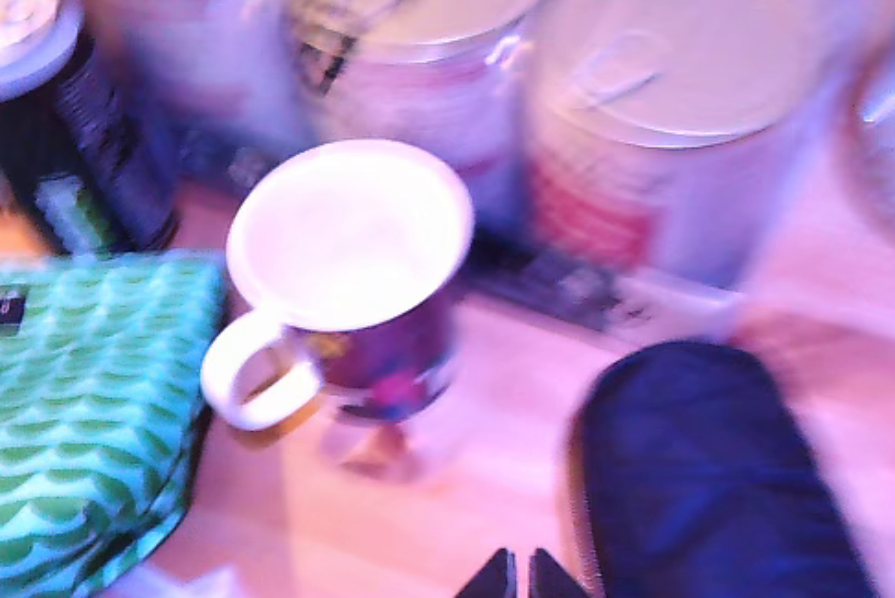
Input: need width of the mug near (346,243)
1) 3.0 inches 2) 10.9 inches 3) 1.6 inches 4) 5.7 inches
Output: 1) 3.0 inches
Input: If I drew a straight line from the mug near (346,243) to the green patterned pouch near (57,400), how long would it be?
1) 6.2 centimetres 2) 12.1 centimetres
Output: 2) 12.1 centimetres
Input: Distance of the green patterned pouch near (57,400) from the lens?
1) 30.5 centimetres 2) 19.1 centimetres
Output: 1) 30.5 centimetres
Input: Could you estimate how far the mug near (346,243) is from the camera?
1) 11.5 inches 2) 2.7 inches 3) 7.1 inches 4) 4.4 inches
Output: 1) 11.5 inches
